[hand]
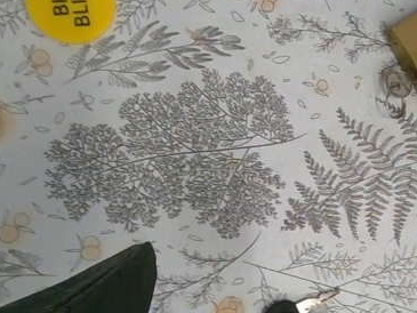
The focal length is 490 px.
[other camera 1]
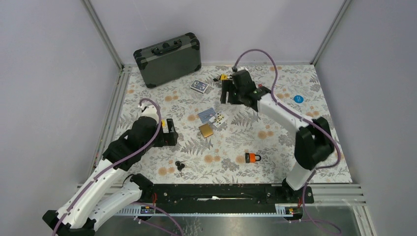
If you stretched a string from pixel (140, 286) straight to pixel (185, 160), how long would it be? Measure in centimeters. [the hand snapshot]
About 18.3 centimetres
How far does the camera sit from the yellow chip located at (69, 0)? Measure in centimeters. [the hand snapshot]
About 32.4 centimetres
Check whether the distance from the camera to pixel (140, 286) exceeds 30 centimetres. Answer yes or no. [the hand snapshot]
No
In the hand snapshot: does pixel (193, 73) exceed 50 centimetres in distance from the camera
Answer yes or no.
No
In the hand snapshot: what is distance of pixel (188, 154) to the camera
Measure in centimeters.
About 32.0 centimetres
